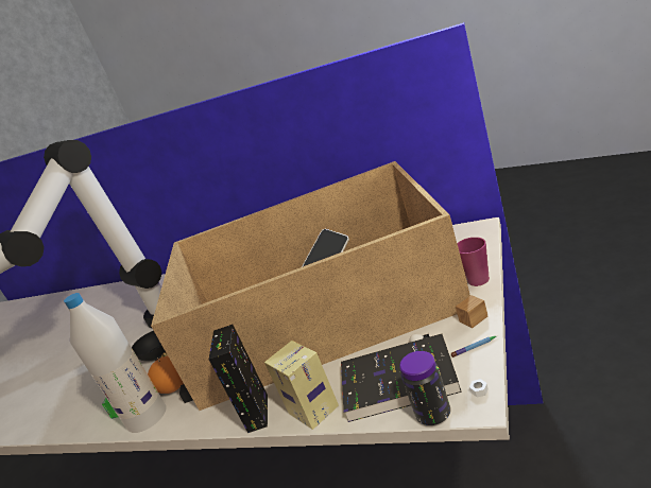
In this image, the depth of the bottle at (114, 365) is roughly 1064 mm.
Relative to the camera, the jar at (425, 387) sits at a depth of 849 mm.
The camera sees the box at (239, 378) at a depth of 966 mm.
Given the block at (472, 311) and point (17, 180), the farther one from the lens is point (17, 180).
Of point (119, 400) and point (386, 169), the one farther from the camera is point (386, 169).
The distance from the camera to point (220, 216) is 1705 mm.
The depth of point (475, 278) is 1175 mm.
As far as I can tell, point (305, 294) is 1055 mm from the camera.
